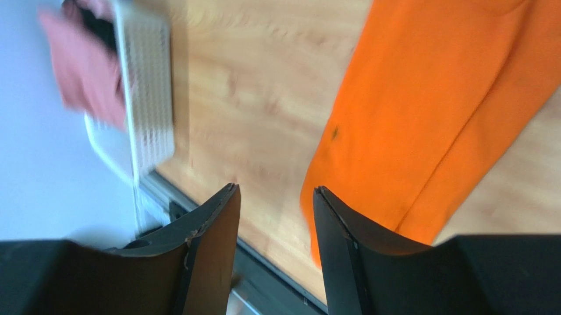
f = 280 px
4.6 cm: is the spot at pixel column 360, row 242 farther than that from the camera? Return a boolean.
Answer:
true
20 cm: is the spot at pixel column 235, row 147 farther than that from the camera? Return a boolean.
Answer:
true
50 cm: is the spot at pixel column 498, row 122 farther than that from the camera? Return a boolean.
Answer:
false
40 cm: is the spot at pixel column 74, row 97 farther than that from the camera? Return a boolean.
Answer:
true
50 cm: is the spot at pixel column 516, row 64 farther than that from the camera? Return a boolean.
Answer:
false
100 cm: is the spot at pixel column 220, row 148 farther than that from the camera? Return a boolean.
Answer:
false
